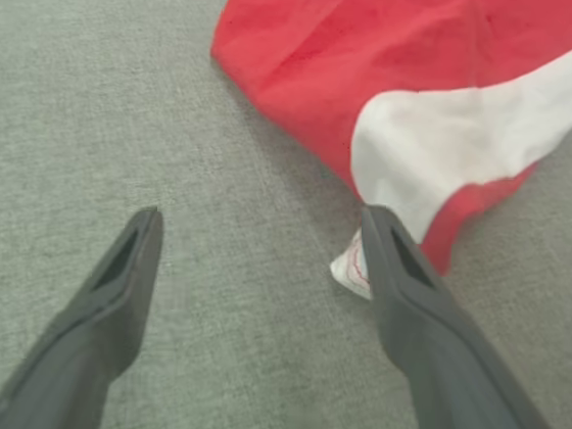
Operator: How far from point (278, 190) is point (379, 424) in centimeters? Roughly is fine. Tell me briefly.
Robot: I get 9 centimetres.
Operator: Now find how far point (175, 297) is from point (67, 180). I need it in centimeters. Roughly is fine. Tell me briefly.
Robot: I'd say 7 centimetres.
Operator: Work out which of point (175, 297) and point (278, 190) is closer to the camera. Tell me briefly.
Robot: Point (175, 297).
